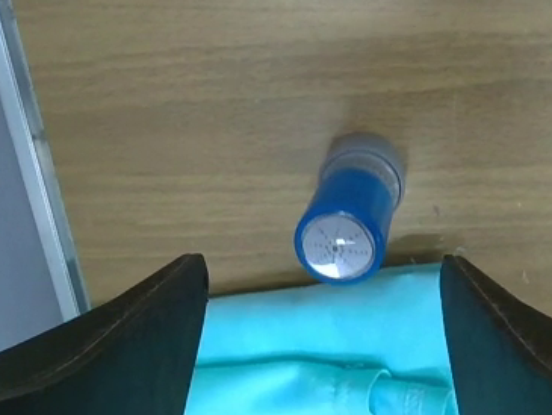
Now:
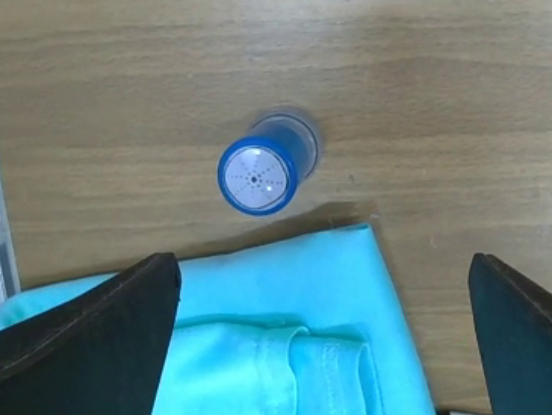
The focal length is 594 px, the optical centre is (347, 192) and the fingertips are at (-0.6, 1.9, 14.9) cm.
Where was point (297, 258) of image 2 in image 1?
[377, 298]
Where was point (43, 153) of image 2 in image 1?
[105, 181]
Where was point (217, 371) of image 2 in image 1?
[293, 407]
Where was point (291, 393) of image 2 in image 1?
out of view
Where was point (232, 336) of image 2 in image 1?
[309, 375]
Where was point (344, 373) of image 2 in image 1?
out of view
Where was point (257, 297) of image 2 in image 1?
[336, 337]
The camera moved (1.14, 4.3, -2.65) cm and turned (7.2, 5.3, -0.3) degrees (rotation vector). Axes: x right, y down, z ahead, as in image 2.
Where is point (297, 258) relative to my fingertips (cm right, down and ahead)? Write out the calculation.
In image 1: (377, 298)
Lens distortion: small
With the camera's turn undone = (377, 298) rotated by (-7.2, -5.3, 0.3) degrees = (321, 377)
Disparity in y = 377 − 258 = 119 px
Pixels from centre = 377 − 192 = 185 px
Depth = (focal length × move down − pixels from centre × move ahead) / disparity = (594 × 4.3 − 185 × (-2.65)) / 119 = (2554.2 − (-490.25)) / 119 = 3044.45 / 119 = 25.6 cm
Right of the camera = (x − centre x) × depth / focal length = (297 − 347) × 25.6 / 594 = -2.2 cm
Down from the camera = (y − centre y) × depth / focal length = (258 − 192) × 25.6 / 594 = 2.8 cm
Offset = (right, down, depth) − fingertips = (-2.2, 2.8, 25.6) − (-0.6, 1.9, 14.9) = (-1.6, 0.9, 10.7) cm
If I closed now, would that point be between the fingertips? no
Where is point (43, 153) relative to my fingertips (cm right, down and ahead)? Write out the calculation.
In image 1: (105, 181)
Lens distortion: small
With the camera's turn undone = (105, 181) rotated by (-7.2, -5.3, 0.3) degrees = (36, 256)
Disparity in y = 256 − 153 = 103 px
Pixels from centre = 256 − 192 = 64 px
Depth = (focal length × move down − pixels from centre × move ahead) / disparity = (594 × 4.3 − 64 × (-2.65)) / 103 = (2554.2 − (-169.6)) / 103 = 2723.8 / 103 = 26.4 cm
Right of the camera = (x − centre x) × depth / focal length = (43 − 347) × 26.4 / 594 = -13.5 cm
Down from the camera = (y − centre y) × depth / focal length = (153 − 192) × 26.4 / 594 = -1.7 cm
Offset = (right, down, depth) − fingertips = (-13.5, -1.7, 26.4) − (-0.6, 1.9, 14.9) = (-12.9, -3.6, 11.5) cm
If I closed now, would that point be between the fingertips? no
